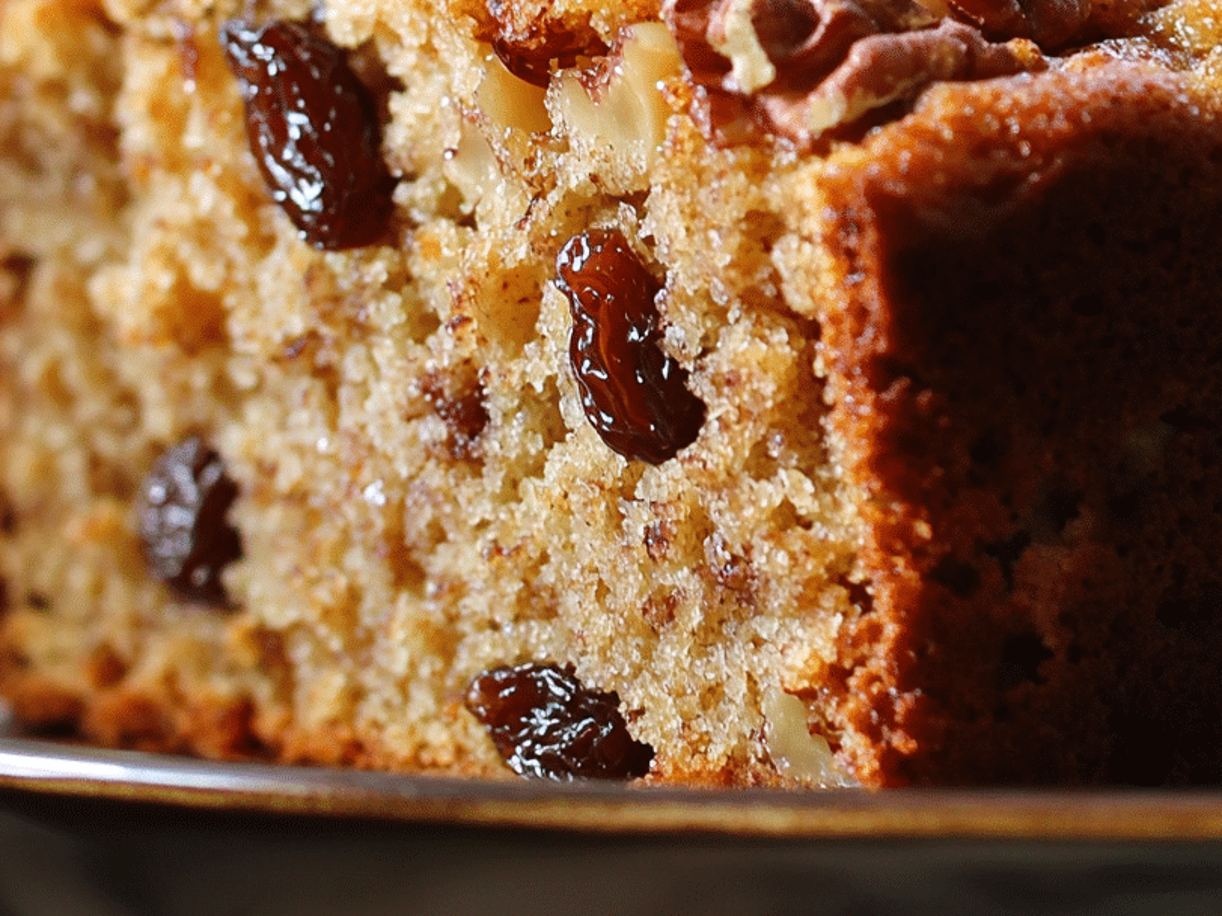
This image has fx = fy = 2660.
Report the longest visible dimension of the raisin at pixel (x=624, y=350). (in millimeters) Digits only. 16
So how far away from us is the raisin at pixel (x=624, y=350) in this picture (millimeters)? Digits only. 176
